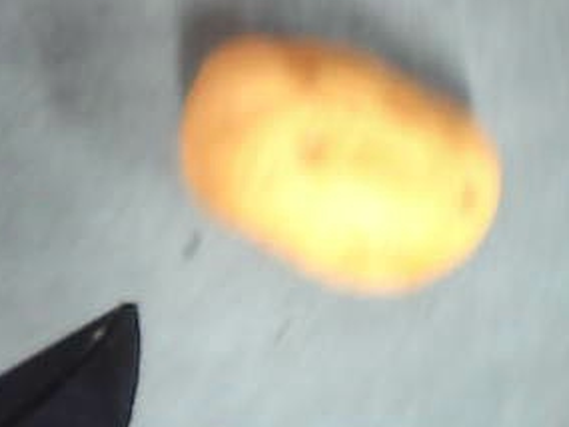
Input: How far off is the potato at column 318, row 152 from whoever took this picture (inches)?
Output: Depth: 9.0 inches.
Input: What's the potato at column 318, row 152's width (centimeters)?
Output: Something like 5.9 centimeters.
